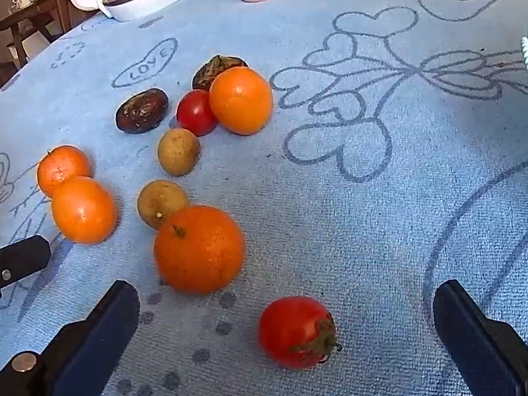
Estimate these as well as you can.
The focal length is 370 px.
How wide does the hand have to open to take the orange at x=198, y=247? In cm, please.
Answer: About 3.8cm, judging by the image.
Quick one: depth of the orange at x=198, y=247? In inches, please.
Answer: Looks like 5.4in.
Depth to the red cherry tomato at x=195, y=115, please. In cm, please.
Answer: I'd say 21.9cm.
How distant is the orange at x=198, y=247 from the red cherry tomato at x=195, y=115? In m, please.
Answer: My estimate is 0.108m.
